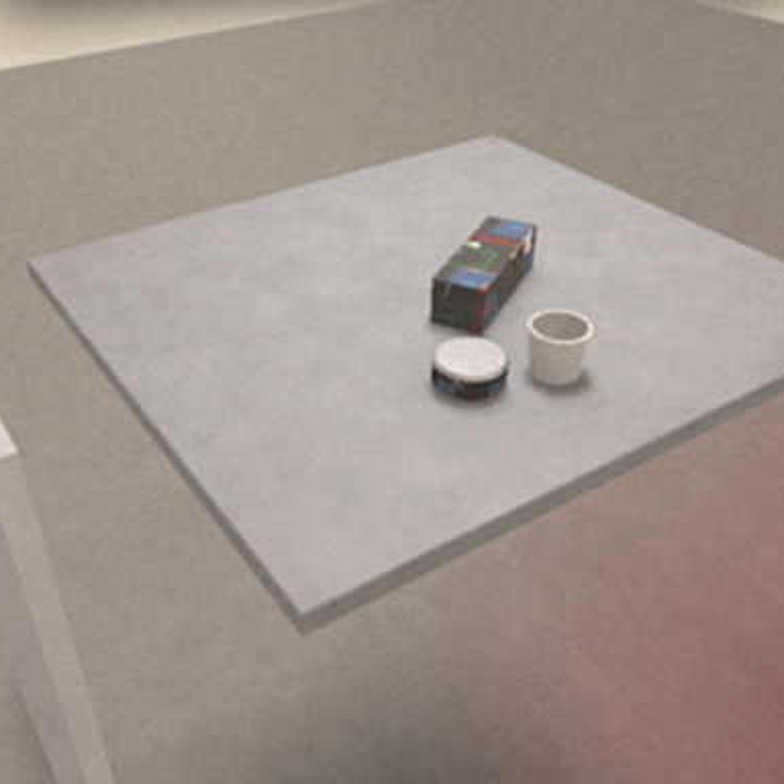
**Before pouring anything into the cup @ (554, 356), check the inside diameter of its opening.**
6.4 cm.

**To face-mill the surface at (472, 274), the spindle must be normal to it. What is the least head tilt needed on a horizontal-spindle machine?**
89 deg.

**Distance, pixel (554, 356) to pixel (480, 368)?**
8.3 cm.

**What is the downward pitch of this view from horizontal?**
36 deg.

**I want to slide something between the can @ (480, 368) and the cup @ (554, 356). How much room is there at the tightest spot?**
2.7 cm.

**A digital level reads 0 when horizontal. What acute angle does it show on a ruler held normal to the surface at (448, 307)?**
0 deg.

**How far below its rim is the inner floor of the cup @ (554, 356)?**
5.7 cm.

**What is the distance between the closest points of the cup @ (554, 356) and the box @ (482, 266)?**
7.2 cm.

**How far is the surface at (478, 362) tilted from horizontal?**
0 deg.

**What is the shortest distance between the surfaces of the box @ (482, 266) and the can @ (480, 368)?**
5.9 cm.

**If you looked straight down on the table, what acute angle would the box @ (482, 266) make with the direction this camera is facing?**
25 deg.

